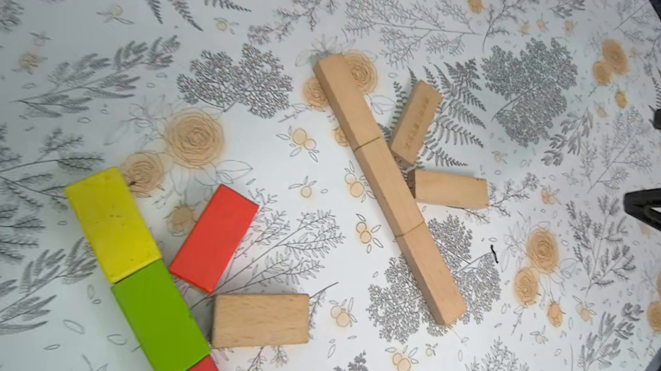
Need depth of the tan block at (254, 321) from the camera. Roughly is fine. In camera coordinates, the tan block at (254, 321) has a depth of 25 centimeters.
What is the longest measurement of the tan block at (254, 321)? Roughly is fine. The length of the tan block at (254, 321) is about 6 centimeters.
